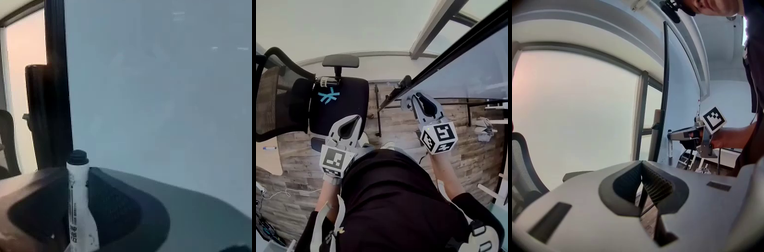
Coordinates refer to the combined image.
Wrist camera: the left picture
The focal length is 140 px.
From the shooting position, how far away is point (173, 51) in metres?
0.08

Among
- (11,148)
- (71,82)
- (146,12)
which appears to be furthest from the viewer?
(11,148)

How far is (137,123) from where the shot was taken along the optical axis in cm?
9.9

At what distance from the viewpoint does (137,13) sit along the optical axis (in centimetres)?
7.5

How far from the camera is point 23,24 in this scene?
0.75 m

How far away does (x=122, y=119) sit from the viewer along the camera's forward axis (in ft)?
0.33

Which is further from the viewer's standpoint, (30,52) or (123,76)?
(30,52)

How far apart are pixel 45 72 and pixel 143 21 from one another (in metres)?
0.09

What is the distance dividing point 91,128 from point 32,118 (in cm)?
5.6

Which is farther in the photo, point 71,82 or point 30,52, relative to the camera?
point 30,52

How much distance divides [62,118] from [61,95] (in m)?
0.02

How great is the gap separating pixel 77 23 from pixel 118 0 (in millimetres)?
34

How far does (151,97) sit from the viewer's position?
9.1 centimetres

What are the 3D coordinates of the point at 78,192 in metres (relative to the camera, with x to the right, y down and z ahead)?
(-0.034, 0.054, 0.103)

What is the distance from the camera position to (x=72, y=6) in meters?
0.08

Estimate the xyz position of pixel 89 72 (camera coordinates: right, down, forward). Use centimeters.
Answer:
(-2.4, -3.8, 9.2)

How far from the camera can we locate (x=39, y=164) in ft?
0.40
